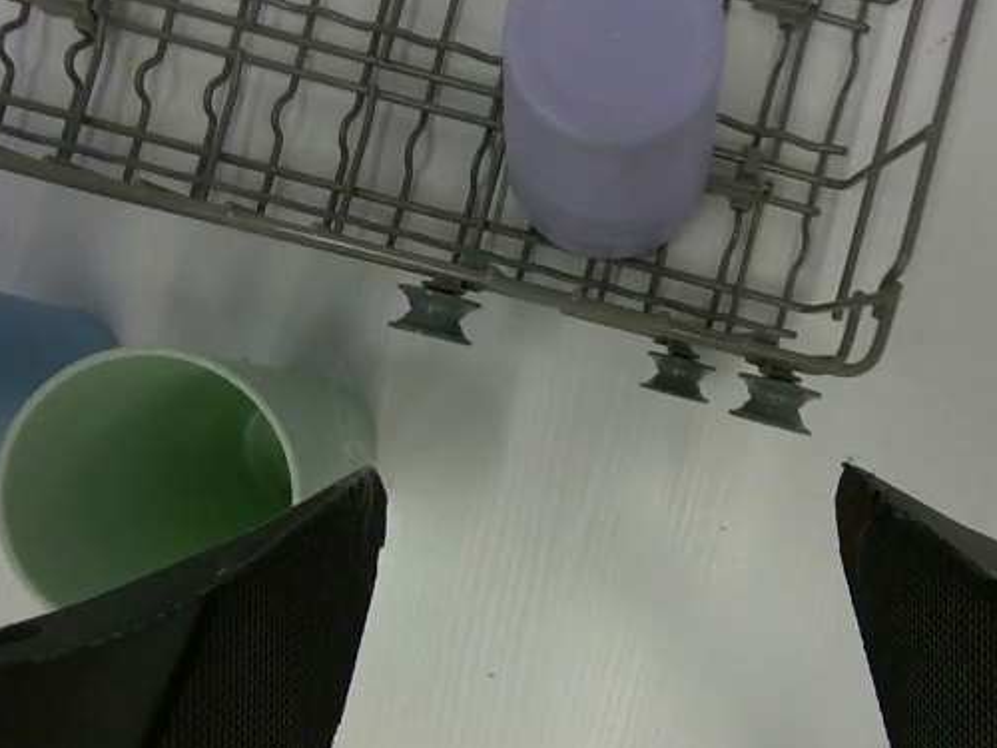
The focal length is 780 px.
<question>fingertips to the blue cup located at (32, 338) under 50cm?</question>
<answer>Yes</answer>
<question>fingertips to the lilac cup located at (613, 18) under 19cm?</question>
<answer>Yes</answer>
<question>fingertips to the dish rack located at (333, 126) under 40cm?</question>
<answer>Yes</answer>
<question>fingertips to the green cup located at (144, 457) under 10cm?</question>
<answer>No</answer>
